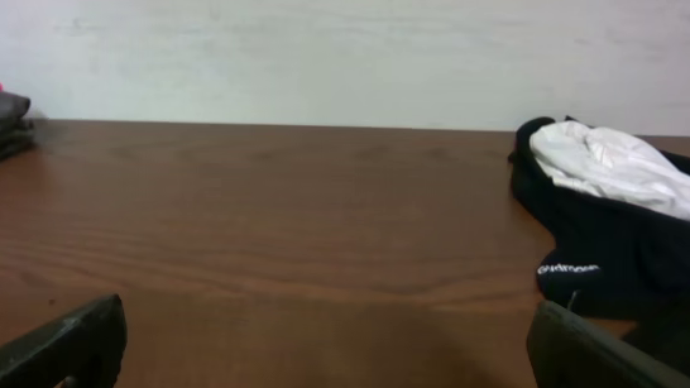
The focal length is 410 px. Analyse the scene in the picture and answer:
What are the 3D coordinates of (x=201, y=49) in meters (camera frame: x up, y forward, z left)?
(0.205, 0.568, 0.205)

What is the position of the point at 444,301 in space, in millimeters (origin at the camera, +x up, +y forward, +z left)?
(-84, 327, -77)

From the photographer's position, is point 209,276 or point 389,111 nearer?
point 209,276

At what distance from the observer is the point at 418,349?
0.289 meters

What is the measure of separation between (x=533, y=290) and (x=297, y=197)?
24.3cm

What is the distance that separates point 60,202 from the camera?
0.433 metres

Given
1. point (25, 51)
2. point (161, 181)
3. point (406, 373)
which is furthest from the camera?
point (25, 51)

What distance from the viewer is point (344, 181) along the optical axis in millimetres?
479

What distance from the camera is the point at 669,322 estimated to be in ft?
0.954

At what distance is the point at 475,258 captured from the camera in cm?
37.1

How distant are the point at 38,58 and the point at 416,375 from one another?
0.684m

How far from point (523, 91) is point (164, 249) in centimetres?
49.9

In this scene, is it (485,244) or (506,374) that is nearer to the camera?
(506,374)

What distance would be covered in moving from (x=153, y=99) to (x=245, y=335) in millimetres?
462

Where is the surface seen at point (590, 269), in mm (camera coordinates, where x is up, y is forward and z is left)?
(-61, 340, -198)

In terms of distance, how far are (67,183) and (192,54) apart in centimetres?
24.1

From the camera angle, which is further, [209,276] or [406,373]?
[209,276]

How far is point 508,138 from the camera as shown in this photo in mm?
587

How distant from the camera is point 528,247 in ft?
1.263

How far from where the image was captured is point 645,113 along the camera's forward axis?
58.0cm

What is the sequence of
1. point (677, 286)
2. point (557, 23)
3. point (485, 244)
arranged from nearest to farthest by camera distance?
point (677, 286) → point (485, 244) → point (557, 23)

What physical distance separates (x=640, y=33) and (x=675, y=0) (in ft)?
0.151

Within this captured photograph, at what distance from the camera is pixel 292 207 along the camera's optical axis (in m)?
0.431
